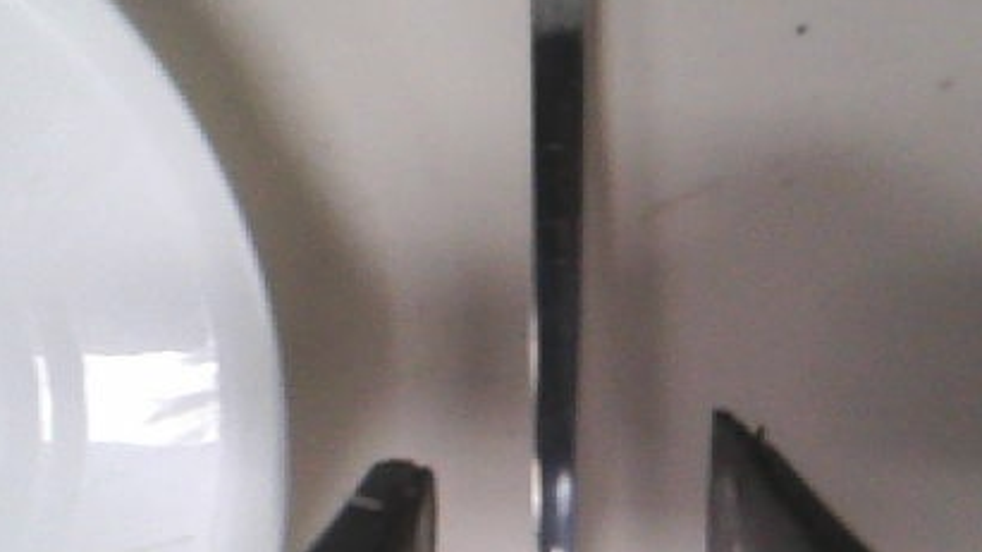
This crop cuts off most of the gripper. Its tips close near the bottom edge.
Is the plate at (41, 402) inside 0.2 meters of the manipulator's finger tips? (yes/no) Yes.
